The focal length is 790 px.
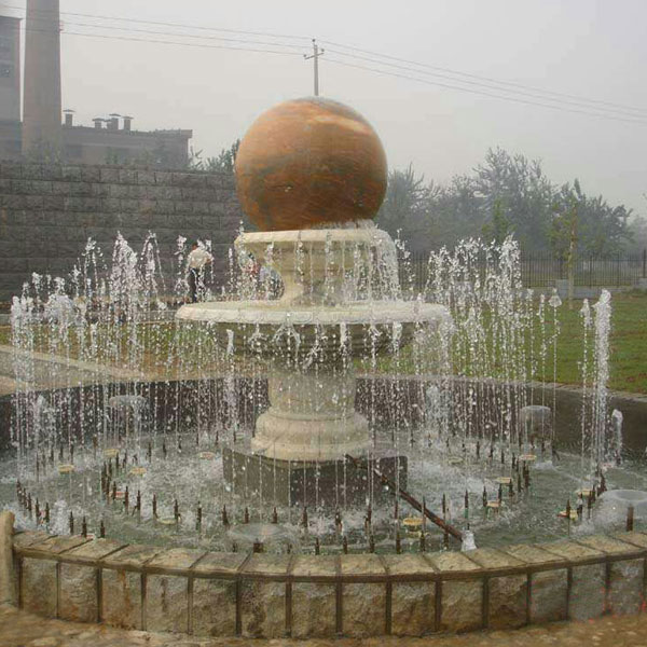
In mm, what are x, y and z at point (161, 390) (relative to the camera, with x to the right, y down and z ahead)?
(-1781, 740, 8672)

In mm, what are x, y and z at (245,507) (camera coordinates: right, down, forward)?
(-555, 1305, 5609)

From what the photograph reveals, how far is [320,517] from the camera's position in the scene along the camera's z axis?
5.49 meters

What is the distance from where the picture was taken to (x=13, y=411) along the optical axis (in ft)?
25.2

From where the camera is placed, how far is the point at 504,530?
5246 millimetres

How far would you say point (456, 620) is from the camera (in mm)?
3445

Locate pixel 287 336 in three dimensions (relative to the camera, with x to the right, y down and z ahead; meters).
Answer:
(-0.25, 0.09, 5.45)

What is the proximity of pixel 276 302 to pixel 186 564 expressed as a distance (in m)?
3.28

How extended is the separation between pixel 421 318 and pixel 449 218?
5441 cm

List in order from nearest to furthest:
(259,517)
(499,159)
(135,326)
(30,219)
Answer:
(259,517) → (135,326) → (30,219) → (499,159)

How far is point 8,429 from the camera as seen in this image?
25.1 ft

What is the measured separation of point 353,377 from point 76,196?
1838 centimetres

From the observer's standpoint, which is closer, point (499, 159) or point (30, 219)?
point (30, 219)

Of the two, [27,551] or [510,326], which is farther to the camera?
[510,326]

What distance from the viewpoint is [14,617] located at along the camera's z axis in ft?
11.9

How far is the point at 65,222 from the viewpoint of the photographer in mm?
22375

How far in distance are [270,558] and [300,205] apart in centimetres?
291

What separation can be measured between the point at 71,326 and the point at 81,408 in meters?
11.4

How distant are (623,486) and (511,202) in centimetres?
5121

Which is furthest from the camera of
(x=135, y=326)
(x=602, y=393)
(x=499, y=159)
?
(x=499, y=159)

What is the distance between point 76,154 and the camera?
60688 mm

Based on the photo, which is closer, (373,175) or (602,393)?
(373,175)

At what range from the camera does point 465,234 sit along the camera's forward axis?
188 ft
